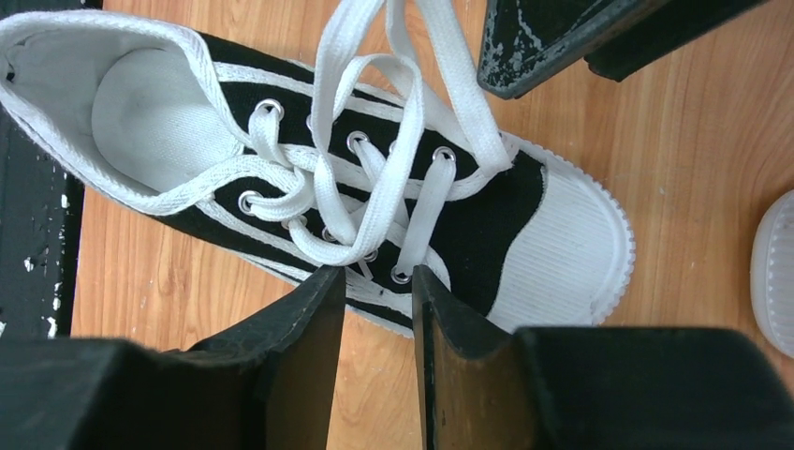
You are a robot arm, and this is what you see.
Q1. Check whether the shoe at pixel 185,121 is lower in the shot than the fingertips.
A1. No.

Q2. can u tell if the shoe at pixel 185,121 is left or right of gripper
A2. With the gripper as reference, the shoe at pixel 185,121 sits to the left.

